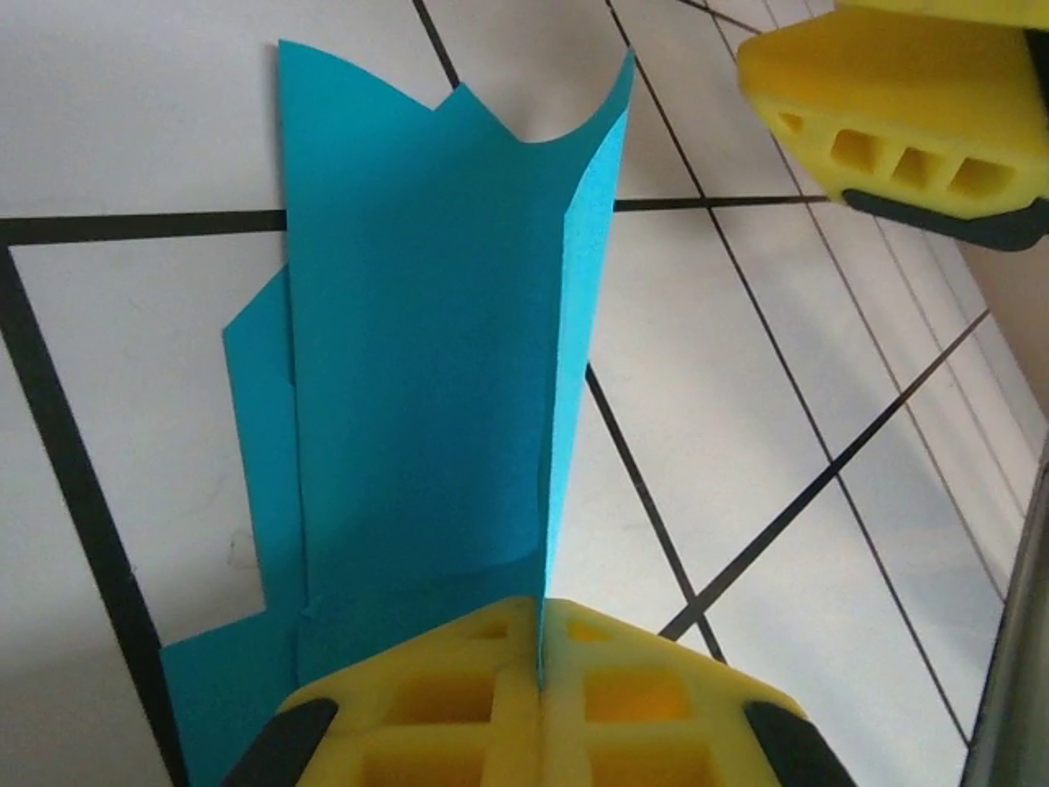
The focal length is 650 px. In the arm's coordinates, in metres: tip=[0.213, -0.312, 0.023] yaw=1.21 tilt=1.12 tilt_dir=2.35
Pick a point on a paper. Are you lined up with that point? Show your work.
Paper: pixel (410, 361)
Going straight down, the gripper lands at: (466, 645)
Offset right in the picture ≈ -0.017 m
Offset up in the picture ≈ 0.045 m
Picture right, in the arm's axes = (cos(yaw), sin(yaw)) = (cos(1.21), sin(1.21)) = (0.353, 0.936)
Picture up, in the arm's axes = (-sin(yaw), cos(yaw)) = (-0.936, 0.353)
Move = offset right × picture right + offset up × picture up = -0.017 × (0.353, 0.936) + 0.045 × (-0.936, 0.353) = (-0.048, 0.000) m
New position = tip + move = (0.213, -0.312) + (-0.048, 0.000) = (0.165, -0.312) m
Length of the move = √((-0.048)² + 0.000²) = 0.048 m
Lined up (within 0.02 m)? 0.048 ≥ 0.02, so no
